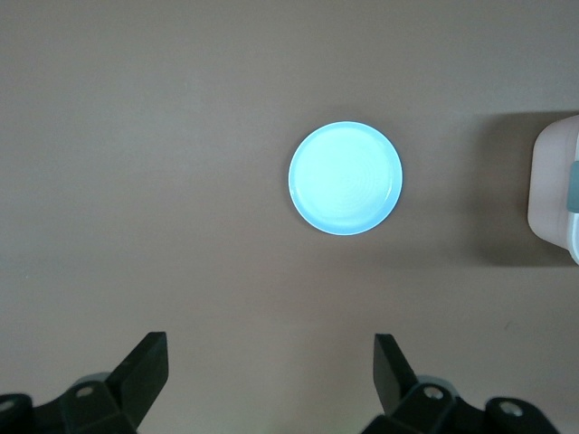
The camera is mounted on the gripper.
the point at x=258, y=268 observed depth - 623mm.
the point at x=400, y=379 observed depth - 115mm.
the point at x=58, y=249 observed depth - 634mm.
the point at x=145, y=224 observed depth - 619mm.
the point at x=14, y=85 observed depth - 589mm.
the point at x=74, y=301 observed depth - 649mm.
